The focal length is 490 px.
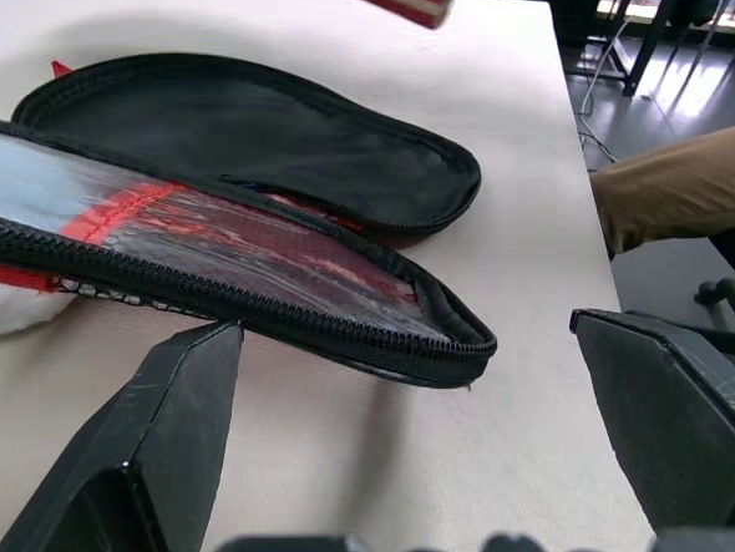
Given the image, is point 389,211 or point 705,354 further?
point 389,211

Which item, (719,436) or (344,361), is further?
(344,361)

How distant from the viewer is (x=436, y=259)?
0.226 metres

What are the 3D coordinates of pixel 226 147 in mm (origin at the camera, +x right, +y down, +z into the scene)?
(-79, -72, 274)

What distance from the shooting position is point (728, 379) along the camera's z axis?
0.068 meters

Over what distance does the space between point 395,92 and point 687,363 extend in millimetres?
324

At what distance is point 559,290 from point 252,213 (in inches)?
5.35

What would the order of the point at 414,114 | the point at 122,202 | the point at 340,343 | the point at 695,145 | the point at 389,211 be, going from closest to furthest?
the point at 340,343 < the point at 122,202 < the point at 389,211 < the point at 414,114 < the point at 695,145

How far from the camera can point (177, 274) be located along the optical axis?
100 millimetres

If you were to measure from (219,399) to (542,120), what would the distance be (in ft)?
1.042

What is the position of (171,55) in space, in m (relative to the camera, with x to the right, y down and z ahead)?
(-0.132, -0.148, 0.324)

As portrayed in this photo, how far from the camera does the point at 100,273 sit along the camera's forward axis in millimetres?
98

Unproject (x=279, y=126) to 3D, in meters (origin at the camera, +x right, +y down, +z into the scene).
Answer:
(-0.053, -0.091, 0.296)

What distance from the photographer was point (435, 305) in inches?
6.30

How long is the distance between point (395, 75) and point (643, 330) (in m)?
0.341

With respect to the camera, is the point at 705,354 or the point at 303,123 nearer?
the point at 705,354

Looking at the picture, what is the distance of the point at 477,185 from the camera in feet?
0.845

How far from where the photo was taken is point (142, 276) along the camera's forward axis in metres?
0.097

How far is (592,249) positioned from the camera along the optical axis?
9.35 inches

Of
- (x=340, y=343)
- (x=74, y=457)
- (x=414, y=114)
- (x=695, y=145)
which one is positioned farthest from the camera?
(x=695, y=145)

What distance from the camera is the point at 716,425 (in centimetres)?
6.4

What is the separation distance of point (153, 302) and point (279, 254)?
0.186 ft

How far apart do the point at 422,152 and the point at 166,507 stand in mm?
250
